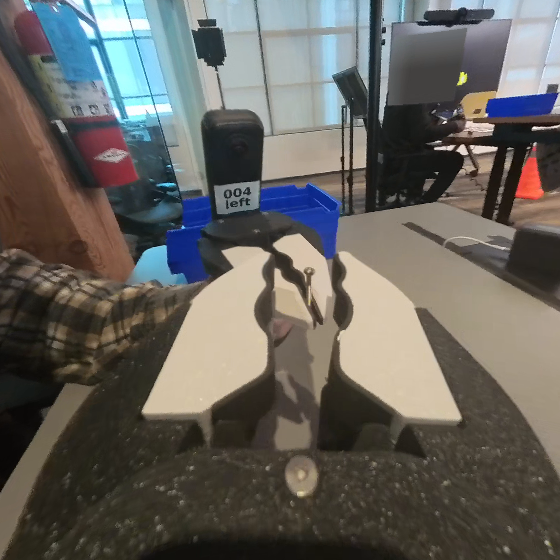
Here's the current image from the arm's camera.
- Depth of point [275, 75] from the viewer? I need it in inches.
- 172.2 in
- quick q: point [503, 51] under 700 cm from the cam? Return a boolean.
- True
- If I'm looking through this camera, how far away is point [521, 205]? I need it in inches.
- 109.6 in
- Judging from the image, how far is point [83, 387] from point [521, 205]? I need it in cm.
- 379.5 cm
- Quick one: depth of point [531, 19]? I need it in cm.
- 451.5 cm
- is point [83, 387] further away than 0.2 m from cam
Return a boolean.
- True
